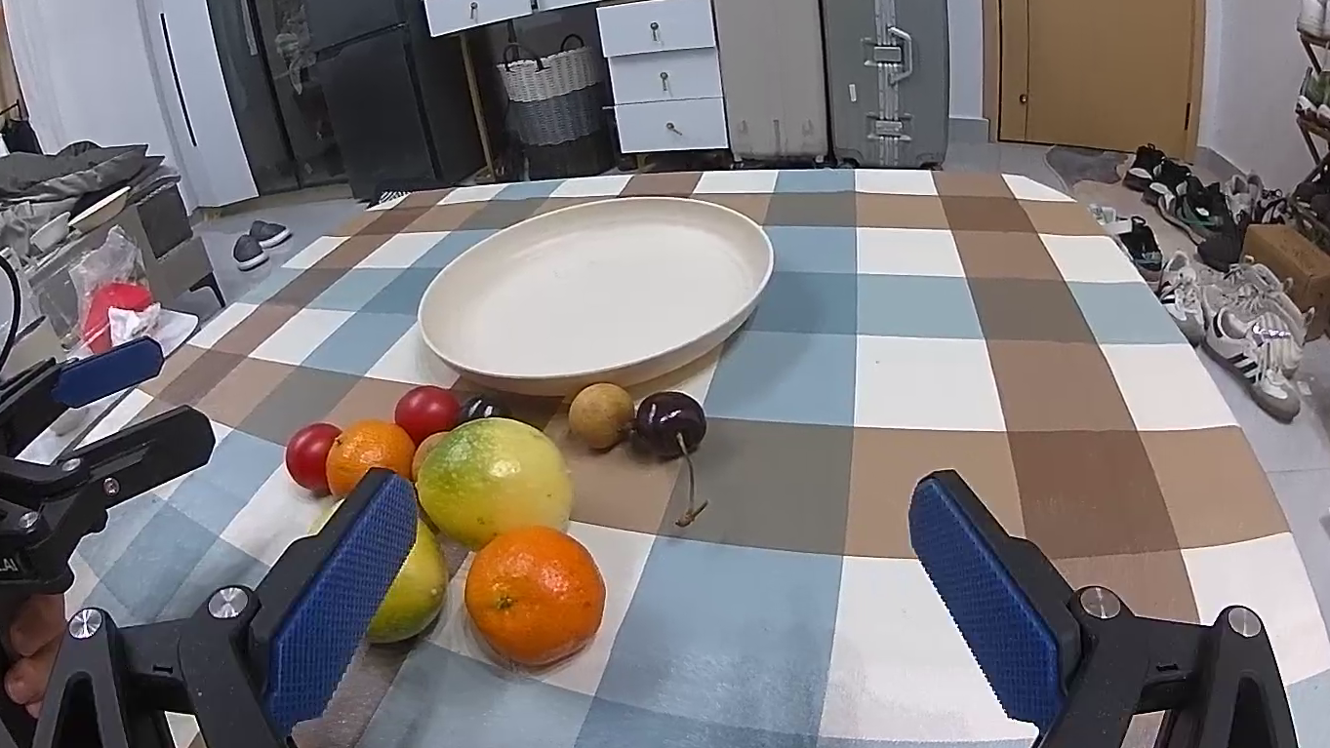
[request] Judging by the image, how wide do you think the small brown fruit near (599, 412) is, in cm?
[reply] 2.5 cm
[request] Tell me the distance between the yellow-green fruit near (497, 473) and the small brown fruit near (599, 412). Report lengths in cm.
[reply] I'd say 6.1 cm.
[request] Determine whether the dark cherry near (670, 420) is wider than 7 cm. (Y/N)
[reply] N
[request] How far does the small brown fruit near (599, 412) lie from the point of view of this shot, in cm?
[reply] Roughly 23.0 cm from the viewpoint.
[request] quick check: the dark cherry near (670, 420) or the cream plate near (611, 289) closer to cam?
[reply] Pretty sure it's the dark cherry.
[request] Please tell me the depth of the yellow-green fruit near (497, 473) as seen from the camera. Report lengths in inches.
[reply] That's 6.9 in.
